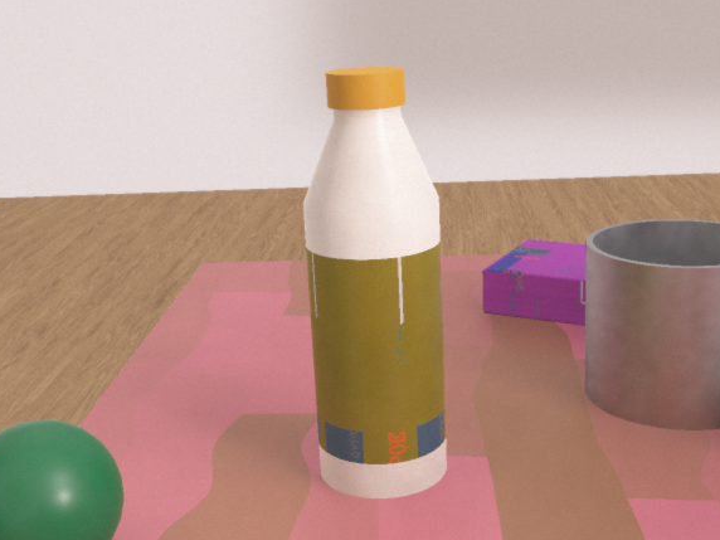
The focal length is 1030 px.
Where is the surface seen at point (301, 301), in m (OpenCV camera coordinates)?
(-0.038, 0.020, 0.661)

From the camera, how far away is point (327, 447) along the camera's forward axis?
1.370 feet

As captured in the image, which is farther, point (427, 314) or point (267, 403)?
point (267, 403)

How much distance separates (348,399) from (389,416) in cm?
1.7

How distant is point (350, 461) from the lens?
41.0 cm

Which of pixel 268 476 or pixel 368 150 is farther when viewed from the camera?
pixel 268 476

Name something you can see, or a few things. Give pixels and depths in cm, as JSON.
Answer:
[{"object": "ball", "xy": [42, 495], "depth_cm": 33.8}, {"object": "bottle", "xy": [375, 295], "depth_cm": 38.7}, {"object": "mug", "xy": [679, 322], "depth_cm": 44.2}]

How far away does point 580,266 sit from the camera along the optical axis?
609mm

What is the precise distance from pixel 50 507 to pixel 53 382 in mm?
2379

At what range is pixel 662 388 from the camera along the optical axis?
0.45 metres

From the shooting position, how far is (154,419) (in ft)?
1.63

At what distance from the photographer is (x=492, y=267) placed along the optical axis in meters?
0.62

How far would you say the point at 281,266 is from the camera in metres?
0.74

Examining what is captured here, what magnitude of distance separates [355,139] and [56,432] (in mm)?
149

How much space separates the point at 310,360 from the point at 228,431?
0.301 feet

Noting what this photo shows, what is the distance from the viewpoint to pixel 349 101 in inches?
14.94

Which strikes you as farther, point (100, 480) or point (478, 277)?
point (478, 277)

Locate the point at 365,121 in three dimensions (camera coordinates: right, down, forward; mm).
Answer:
(2, -55, 382)
